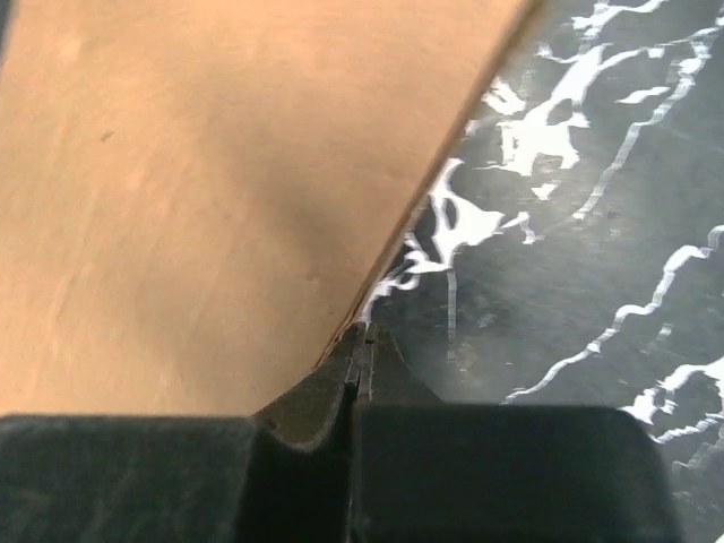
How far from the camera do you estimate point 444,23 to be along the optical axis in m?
0.10

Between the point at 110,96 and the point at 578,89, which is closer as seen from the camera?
the point at 110,96

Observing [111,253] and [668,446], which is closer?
[111,253]

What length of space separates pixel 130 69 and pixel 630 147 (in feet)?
0.43

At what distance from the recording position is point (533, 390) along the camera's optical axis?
0.541ft

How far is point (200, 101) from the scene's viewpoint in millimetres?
105

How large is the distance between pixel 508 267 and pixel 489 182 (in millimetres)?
28

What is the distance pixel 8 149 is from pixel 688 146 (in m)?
0.18

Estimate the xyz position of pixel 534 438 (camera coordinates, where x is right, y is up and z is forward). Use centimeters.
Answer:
(1.1, -1.1, 3.2)

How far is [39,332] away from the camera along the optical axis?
0.12 meters

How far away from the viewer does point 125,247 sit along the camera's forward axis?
0.12 metres

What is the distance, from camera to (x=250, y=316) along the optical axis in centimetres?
11.8

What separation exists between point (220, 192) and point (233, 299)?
25 mm

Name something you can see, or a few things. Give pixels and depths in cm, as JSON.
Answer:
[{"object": "box", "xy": [194, 204], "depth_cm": 11.1}]

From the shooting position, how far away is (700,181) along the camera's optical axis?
138 millimetres

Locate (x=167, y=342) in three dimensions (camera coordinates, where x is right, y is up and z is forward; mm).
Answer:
(-46, -17, 119)

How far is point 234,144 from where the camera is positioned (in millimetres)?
107

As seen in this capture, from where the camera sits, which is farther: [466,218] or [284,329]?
[466,218]
